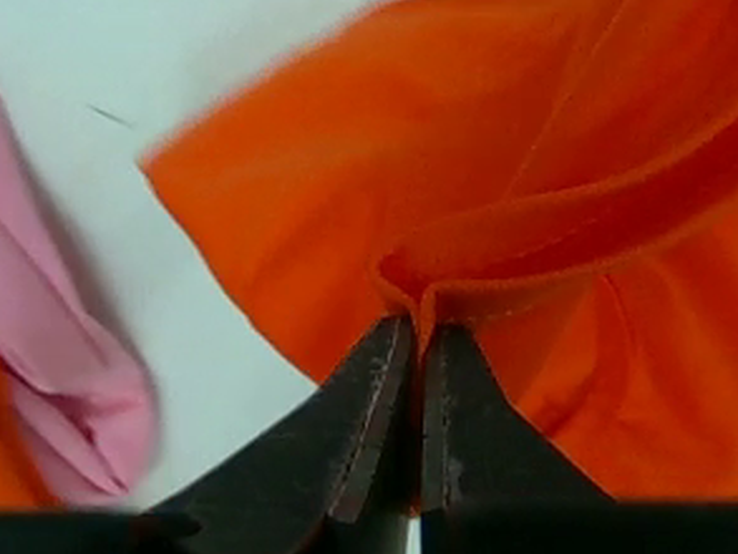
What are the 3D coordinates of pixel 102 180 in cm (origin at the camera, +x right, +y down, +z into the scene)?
(-9.8, -3.6, 37.3)

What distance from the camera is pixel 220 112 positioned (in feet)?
1.022

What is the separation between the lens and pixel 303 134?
301mm

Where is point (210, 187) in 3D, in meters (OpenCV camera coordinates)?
(-0.048, -0.028, 0.309)

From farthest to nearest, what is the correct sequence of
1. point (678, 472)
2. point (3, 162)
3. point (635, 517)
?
1. point (3, 162)
2. point (678, 472)
3. point (635, 517)

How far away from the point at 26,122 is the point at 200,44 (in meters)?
0.074

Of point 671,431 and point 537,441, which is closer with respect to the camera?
point 537,441

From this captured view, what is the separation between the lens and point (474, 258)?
0.160 metres

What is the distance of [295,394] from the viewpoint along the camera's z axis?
14.90 inches

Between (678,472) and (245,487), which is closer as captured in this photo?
(245,487)

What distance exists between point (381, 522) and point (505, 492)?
13mm

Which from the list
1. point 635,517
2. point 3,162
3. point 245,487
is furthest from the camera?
point 3,162

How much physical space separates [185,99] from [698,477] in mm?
225

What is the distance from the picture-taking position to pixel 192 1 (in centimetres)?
35.0

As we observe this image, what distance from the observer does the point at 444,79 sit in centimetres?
29.6

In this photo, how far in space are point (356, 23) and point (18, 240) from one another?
0.142 metres

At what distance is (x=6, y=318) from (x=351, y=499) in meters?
0.288

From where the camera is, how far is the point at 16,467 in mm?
348

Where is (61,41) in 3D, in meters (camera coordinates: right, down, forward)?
(-0.111, -0.086, 0.363)

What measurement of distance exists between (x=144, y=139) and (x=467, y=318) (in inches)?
9.62

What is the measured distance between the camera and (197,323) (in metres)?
0.379

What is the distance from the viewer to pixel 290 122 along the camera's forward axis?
30.3 cm

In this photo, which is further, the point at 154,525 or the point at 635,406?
the point at 635,406
